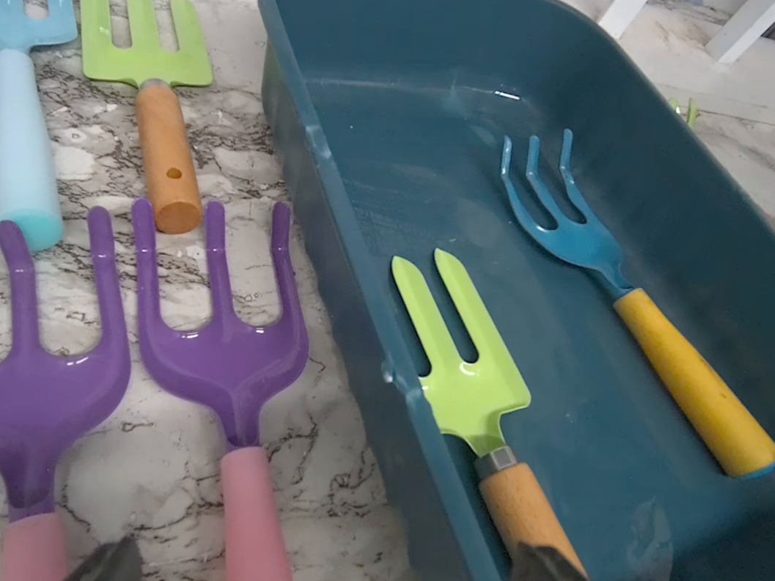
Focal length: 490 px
To line up with the yellow handle at (x=695, y=379), should the gripper head left or head right? Answer: right
Would a person carrying the wooden handle at (x=526, y=510) over to the yellow handle at (x=695, y=379) have to move it toward the right or the left side of the photo? Answer: right
Considering only the vertical axis of the image, is the wooden handle at (x=526, y=510) down or up from the yellow handle at (x=695, y=379)? Answer: down
